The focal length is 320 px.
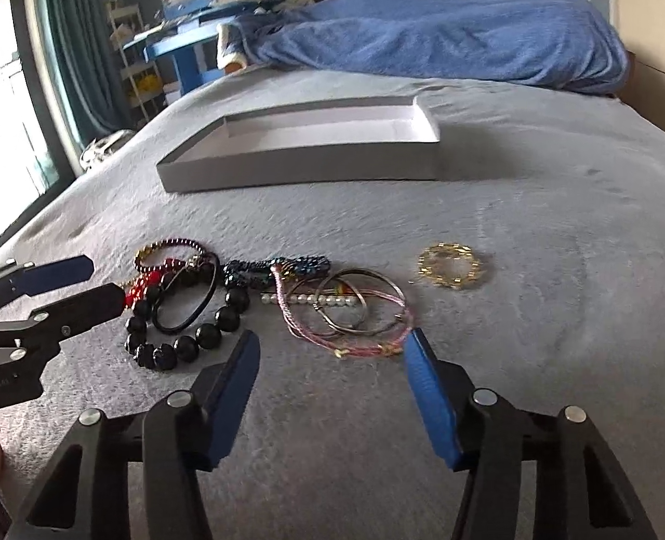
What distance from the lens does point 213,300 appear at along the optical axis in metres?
0.192

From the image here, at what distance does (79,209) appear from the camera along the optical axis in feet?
1.102

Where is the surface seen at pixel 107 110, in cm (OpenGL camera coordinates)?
(-142.6, 99.7, -146.2)

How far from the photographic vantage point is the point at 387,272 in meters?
0.194

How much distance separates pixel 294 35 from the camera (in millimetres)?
858

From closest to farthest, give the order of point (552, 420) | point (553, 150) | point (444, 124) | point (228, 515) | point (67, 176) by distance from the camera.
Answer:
1. point (552, 420)
2. point (228, 515)
3. point (553, 150)
4. point (444, 124)
5. point (67, 176)

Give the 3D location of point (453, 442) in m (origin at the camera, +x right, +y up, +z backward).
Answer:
(0.029, -0.041, -0.065)

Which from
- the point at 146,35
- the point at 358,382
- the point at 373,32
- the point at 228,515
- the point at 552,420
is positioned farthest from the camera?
the point at 146,35

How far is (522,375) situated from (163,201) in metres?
0.356

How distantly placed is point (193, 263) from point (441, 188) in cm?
20.8

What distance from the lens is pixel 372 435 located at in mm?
121

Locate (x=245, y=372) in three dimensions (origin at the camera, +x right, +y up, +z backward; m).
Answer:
(-0.029, -0.034, -0.100)

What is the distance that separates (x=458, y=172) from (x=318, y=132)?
203 millimetres

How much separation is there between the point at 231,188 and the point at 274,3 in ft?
5.311

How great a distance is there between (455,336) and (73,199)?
0.515 m

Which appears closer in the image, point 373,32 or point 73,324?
point 73,324

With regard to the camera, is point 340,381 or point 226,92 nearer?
point 340,381

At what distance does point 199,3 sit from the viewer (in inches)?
47.84

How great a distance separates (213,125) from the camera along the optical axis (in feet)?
1.338

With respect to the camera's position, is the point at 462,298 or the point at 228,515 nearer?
the point at 228,515

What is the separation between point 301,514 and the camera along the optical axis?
3.80 inches

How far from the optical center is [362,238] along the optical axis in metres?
0.222

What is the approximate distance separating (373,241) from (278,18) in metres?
1.301
